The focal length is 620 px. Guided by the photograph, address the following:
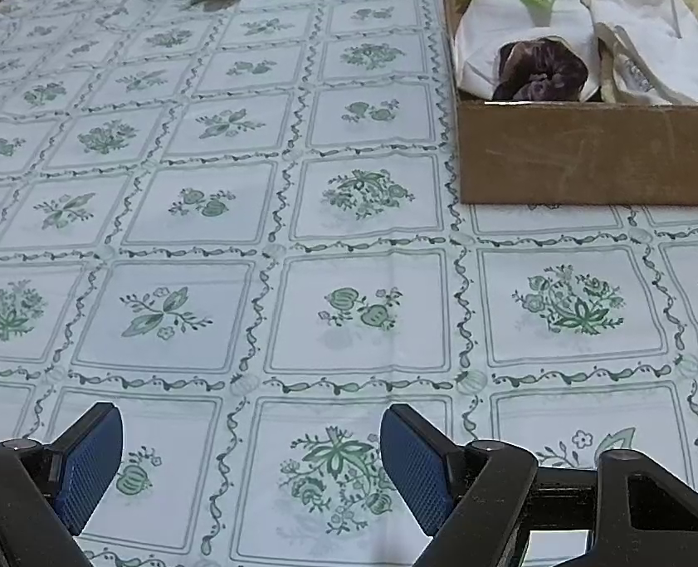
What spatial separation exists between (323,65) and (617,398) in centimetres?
34.4

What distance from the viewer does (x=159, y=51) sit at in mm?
534

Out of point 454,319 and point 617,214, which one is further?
point 617,214

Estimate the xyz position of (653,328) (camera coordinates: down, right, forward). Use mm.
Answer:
(21, 143, 265)

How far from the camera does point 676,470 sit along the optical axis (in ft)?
0.719

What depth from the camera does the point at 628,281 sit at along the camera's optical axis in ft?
0.937

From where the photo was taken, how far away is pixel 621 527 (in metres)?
0.074

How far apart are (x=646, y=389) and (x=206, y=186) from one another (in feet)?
0.908

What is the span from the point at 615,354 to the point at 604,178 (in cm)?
10.5

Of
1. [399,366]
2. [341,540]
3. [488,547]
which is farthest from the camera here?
[399,366]

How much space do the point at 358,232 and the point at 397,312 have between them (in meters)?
0.061

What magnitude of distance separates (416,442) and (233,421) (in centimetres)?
15.8

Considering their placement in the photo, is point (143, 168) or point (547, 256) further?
point (143, 168)

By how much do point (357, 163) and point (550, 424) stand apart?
203mm

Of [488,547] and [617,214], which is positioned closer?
[488,547]

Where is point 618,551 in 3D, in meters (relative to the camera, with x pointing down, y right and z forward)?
(0.034, 0.036, 0.069)

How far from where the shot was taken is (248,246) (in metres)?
0.337

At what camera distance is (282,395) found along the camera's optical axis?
26.9cm

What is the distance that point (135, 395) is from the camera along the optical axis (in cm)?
27.7

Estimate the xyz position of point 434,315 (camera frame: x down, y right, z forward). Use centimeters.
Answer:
(1.5, 4.0, 28.9)

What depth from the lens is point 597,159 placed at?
0.308 metres

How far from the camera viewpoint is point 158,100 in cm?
46.4

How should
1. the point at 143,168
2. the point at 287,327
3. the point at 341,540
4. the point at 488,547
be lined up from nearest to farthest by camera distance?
the point at 488,547, the point at 341,540, the point at 287,327, the point at 143,168
